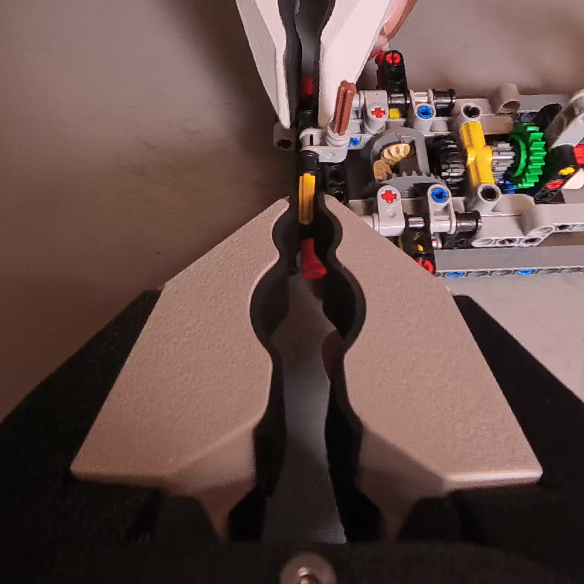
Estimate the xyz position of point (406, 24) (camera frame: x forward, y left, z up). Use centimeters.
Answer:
(20.4, -5.2, 12.2)

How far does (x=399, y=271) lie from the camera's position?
0.330 feet

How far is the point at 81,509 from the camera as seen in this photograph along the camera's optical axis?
0.210 feet

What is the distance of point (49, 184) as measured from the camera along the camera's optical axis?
0.604 feet

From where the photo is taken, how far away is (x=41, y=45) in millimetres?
204

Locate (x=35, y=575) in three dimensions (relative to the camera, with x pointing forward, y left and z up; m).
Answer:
(0.059, 0.028, -0.030)

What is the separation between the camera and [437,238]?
6.06 inches

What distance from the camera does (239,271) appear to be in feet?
0.33

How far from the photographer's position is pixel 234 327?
0.291 ft

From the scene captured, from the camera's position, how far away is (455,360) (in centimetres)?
8.1

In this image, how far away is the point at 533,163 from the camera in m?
0.15
